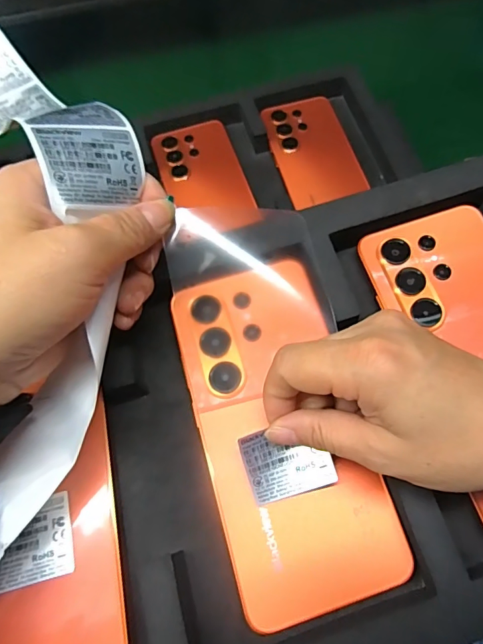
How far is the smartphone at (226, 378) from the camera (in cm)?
21.0
